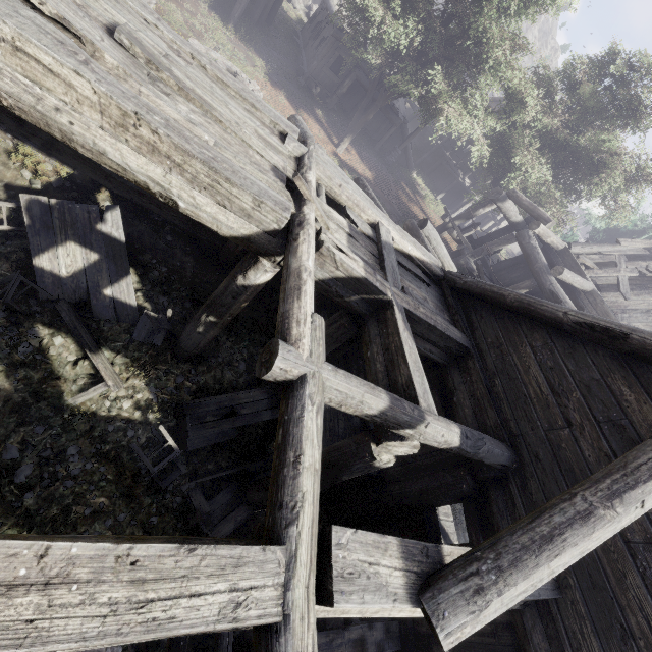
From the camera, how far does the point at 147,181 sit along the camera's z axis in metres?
3.84

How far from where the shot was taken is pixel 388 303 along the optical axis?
18.0 feet

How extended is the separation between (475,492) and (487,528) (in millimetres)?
542

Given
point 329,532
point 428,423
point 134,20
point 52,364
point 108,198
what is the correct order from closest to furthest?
point 329,532 < point 428,423 < point 134,20 < point 52,364 < point 108,198

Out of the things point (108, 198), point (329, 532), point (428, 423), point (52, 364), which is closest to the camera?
point (329, 532)

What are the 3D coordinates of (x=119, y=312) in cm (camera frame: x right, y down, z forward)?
(-411, -27, 649)

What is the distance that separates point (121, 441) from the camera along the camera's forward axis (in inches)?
233

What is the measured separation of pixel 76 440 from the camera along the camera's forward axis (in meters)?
5.52

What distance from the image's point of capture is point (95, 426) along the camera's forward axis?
18.8 feet

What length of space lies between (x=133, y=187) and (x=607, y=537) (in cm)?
889

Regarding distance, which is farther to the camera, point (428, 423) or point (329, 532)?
point (428, 423)

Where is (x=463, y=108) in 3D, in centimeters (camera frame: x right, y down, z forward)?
(579, -919, 1378)

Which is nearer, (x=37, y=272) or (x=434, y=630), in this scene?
(x=434, y=630)

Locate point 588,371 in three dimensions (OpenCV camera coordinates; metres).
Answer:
(4.19, 0.72, 5.20)

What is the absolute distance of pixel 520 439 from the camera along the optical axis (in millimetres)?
5516

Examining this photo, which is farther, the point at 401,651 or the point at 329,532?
the point at 401,651

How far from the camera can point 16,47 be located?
9.66 feet

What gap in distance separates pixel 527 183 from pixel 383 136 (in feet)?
37.1

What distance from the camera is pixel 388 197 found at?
20594 mm

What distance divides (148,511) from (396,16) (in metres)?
18.7

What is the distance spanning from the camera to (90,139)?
347cm

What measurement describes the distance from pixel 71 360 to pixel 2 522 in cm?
249

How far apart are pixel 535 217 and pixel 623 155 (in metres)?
6.99
